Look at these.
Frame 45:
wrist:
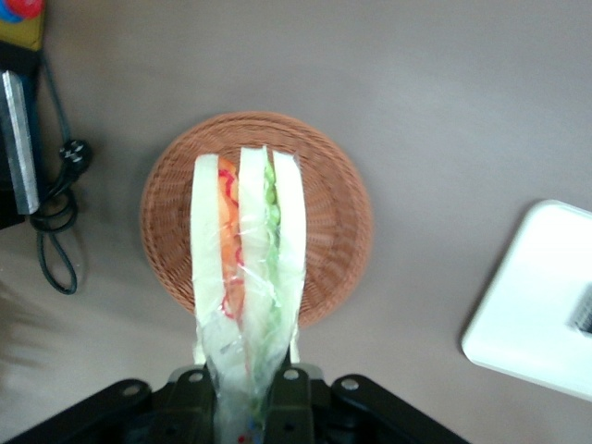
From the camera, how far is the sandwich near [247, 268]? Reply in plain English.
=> 132 mm.
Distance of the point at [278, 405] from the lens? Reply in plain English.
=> Around 94 mm.
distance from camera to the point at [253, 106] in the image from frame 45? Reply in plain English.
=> About 469 mm from the camera.
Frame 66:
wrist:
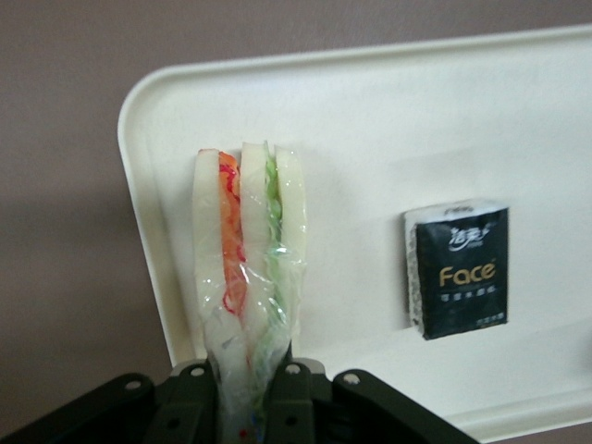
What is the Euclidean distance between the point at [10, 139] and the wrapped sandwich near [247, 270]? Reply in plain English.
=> ~152 mm
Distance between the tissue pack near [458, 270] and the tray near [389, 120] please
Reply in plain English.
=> It comes to 94 mm.
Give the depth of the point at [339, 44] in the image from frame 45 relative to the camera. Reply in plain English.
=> I'd estimate 447 mm.
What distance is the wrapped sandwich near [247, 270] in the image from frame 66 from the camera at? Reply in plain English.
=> The camera is 132 mm from the wrapped sandwich near [247, 270] in the image from frame 66.
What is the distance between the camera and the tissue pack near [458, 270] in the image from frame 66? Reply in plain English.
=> Estimated at 206 mm.
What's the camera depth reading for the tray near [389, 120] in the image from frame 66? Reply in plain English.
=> I'd estimate 202 mm.
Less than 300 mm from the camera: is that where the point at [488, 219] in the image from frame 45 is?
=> No
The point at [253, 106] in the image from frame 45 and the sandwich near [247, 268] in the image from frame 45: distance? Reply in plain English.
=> Approximately 380 mm.
